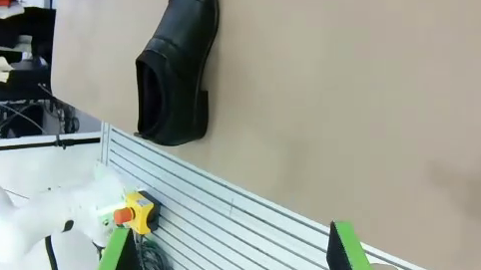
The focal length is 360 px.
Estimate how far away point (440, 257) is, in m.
0.314
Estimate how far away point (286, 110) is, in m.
0.431
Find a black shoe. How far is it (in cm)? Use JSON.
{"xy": [170, 67], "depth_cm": 45.0}
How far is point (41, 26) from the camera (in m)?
1.810
